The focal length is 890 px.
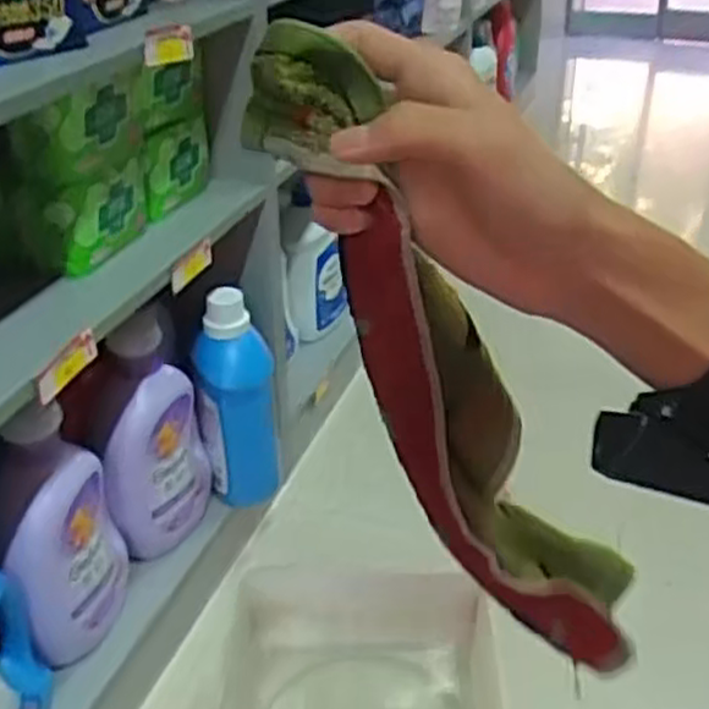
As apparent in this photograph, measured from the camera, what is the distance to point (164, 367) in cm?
110.9

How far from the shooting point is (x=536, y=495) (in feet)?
3.763

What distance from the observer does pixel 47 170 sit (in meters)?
0.885

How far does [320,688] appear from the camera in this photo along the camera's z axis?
1.134 metres

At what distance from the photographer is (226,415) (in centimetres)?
117.7

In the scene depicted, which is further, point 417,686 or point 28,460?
point 417,686

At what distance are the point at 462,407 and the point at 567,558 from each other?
0.180 m

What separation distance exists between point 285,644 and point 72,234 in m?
0.563

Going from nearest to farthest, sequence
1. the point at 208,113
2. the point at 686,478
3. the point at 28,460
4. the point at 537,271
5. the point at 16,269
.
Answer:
the point at 537,271 → the point at 686,478 → the point at 28,460 → the point at 16,269 → the point at 208,113

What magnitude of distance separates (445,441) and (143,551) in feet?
2.610

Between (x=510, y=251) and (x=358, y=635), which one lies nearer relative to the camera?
(x=510, y=251)

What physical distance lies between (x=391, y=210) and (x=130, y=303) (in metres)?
0.667

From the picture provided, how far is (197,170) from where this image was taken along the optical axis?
110.5 centimetres

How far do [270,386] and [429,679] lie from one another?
42.8 cm

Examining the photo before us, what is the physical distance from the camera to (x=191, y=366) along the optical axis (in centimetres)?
115.6

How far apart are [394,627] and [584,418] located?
36.1 centimetres

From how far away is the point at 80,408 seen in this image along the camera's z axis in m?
1.119

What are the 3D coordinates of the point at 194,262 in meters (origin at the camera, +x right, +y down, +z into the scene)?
(-0.181, -0.105, 1.014)

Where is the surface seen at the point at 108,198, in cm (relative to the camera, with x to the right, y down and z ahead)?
(-26.4, -16.8, 95.7)

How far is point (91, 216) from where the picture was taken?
944 mm

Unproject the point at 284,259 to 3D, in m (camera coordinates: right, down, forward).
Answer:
(-0.116, -0.157, 1.465)

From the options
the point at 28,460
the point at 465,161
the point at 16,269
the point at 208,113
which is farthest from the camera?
the point at 208,113
